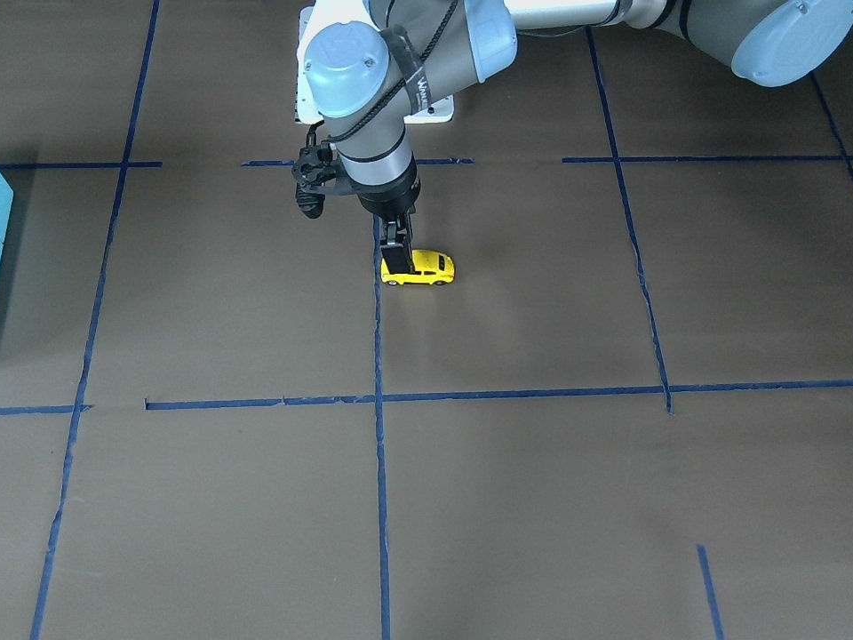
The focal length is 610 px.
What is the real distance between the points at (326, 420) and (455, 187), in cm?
42.4
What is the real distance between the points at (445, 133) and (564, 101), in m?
0.223
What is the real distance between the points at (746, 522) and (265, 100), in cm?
96.0
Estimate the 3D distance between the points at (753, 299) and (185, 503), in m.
0.850
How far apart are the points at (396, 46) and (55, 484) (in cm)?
66.6
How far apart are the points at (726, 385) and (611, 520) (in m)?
0.262
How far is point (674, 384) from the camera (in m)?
0.860
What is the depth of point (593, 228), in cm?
96.3
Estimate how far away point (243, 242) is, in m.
0.926
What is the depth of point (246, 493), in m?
0.778
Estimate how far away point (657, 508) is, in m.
0.788
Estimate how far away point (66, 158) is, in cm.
97.0
